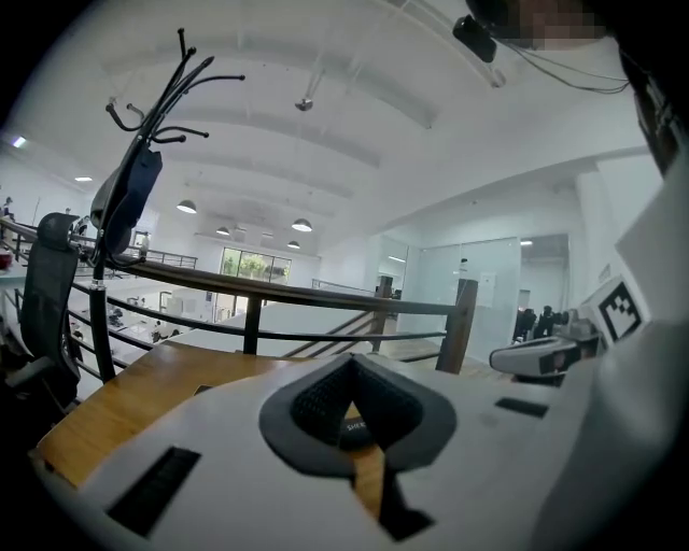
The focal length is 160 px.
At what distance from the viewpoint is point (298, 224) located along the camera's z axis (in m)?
4.044

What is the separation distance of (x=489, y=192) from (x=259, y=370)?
2.260m

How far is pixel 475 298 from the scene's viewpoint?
1.366 metres

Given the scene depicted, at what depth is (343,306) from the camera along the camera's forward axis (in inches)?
32.36

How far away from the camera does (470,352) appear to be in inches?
104.54

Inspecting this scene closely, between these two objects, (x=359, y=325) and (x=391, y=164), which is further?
(x=391, y=164)

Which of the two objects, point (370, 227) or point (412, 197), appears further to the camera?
point (370, 227)

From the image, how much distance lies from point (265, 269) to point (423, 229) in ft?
18.128

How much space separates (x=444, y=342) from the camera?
1.268 m

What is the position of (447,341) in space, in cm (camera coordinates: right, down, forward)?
(89.5, 60.0, 125.5)

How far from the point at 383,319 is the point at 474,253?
249.7 cm

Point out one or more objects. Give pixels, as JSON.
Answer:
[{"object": "case", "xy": [356, 428]}]

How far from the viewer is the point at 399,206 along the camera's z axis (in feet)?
8.011

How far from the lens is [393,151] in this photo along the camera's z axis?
9.167 feet

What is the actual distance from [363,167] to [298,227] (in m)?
2.207

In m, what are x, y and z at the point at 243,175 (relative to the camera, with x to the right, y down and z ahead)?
(-2.967, -2.853, 3.834)

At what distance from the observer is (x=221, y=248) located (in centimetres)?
542.0

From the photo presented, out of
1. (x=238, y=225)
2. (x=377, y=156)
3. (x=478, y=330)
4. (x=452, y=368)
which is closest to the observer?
(x=452, y=368)
